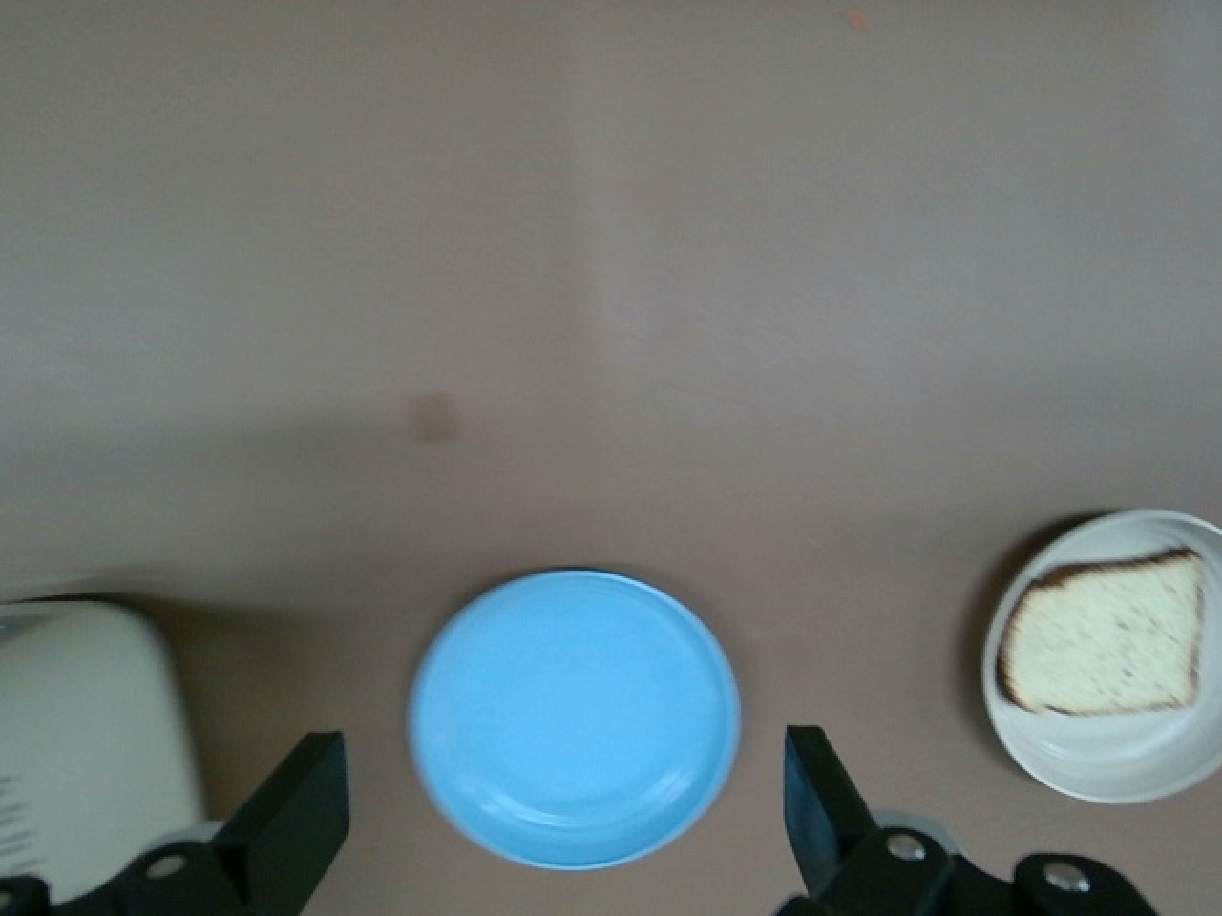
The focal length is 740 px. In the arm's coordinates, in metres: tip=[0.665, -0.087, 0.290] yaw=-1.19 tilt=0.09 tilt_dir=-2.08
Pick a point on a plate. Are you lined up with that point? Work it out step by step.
Plate: pixel (575, 705)
Going straight down, the gripper lands at: (574, 491)
Error right in the image ≈ -0.003 m
Error up in the image ≈ -0.137 m
Image right, in the arm's axes = (cos(yaw), sin(yaw)) = (cos(-1.19), sin(-1.19)) = (0.372, -0.928)
Image up, in the arm's axes = (-sin(yaw), cos(yaw)) = (0.928, 0.372)
Move = error right · image right + error up · image up = -0.003 · (0.372, -0.928) + (-0.137) · (0.928, 0.372) = (-0.128, -0.048) m
New position = tip + move = (0.665, -0.087) + (-0.128, -0.048) = (0.537, -0.135) m
Distance to move = √((-0.128)² + (-0.048)²) = 0.137 m
Lined up (within 0.02 m)? 0.137 ≥ 0.02, so no
